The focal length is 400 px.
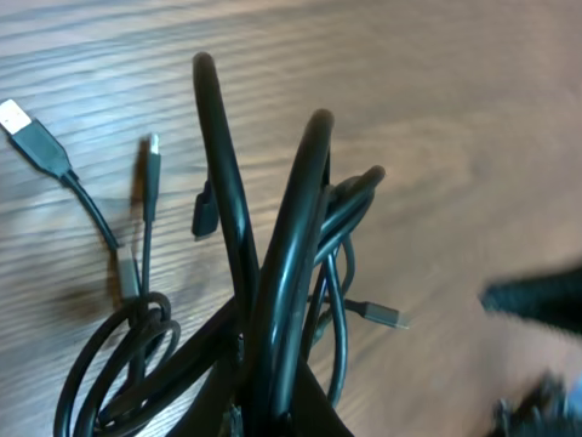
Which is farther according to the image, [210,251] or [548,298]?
[210,251]

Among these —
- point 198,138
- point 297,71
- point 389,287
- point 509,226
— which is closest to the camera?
point 198,138

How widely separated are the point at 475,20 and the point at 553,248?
1.062 ft

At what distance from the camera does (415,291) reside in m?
0.378

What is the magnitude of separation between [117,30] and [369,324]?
286 millimetres

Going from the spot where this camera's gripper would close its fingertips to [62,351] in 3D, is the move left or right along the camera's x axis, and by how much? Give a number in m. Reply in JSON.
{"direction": "left", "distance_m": 0.116}

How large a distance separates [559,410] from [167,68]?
0.609 meters

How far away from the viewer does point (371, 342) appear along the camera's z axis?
34.5 cm

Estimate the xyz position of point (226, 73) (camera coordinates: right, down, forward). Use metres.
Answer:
(-0.042, -0.094, 0.252)

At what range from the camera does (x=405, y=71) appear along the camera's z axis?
0.355 m

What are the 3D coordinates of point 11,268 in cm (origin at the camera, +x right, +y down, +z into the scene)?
(-13.9, 2.5, 18.8)

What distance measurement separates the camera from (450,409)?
42.1 centimetres

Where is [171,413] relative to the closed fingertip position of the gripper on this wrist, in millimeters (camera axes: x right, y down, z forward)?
(-68, 88, 146)

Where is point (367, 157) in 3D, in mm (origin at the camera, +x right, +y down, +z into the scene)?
(63, -51, 332)

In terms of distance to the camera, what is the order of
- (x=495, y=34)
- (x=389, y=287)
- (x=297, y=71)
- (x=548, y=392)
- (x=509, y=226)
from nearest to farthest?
(x=297, y=71)
(x=389, y=287)
(x=495, y=34)
(x=509, y=226)
(x=548, y=392)

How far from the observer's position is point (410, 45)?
0.357 metres

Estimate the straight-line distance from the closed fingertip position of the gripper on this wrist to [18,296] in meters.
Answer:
0.162

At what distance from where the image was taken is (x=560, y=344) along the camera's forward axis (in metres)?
0.577

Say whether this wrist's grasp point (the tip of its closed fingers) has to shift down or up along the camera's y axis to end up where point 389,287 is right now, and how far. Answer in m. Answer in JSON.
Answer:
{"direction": "down", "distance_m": 0.027}

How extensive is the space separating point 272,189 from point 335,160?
0.063 meters

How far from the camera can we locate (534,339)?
0.529 m

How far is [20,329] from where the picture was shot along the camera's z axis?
19.1cm

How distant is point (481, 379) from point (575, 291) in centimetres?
31.1

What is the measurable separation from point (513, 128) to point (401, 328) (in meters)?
0.285

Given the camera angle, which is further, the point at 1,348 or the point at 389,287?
the point at 389,287

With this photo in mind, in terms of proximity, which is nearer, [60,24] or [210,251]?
[60,24]

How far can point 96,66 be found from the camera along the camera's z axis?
20.7 centimetres
